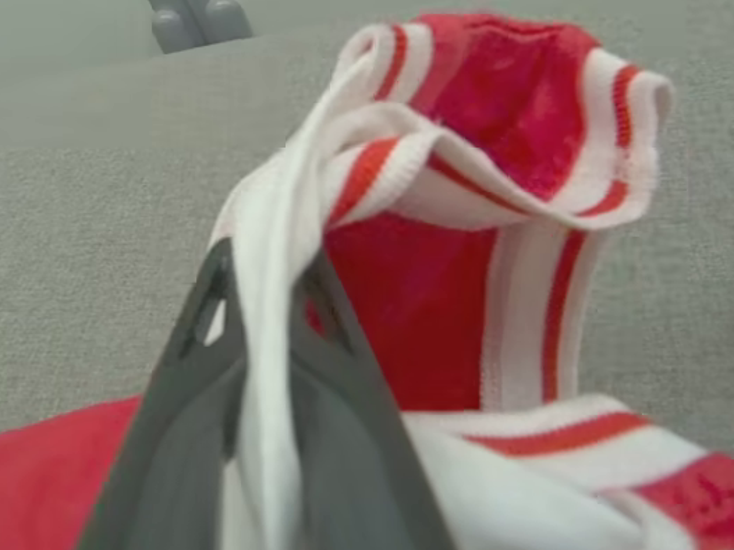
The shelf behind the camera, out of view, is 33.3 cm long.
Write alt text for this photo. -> A dark gripper pinches a red fabric item with white, red-striped trim over a grey surface.
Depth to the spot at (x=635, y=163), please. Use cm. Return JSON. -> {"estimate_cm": 13.0}
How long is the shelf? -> 33.3 cm
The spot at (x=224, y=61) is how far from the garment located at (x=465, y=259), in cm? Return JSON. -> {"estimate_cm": 30.5}
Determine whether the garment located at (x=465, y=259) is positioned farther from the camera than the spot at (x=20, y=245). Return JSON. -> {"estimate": false}
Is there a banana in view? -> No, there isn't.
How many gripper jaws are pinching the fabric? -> Two
